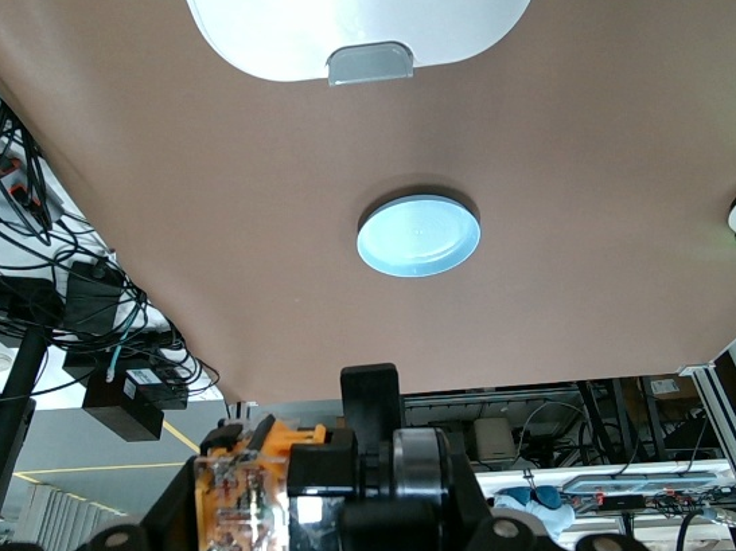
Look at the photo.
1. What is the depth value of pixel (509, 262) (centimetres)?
Depth: 88.7 cm.
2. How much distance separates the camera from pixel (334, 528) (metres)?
0.125 m.
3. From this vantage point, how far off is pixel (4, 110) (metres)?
Its depth is about 0.599 m.
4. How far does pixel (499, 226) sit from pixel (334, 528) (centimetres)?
About 72.3 cm apart.
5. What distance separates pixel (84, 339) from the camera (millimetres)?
Looks like 991 mm.
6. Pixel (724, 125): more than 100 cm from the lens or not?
no
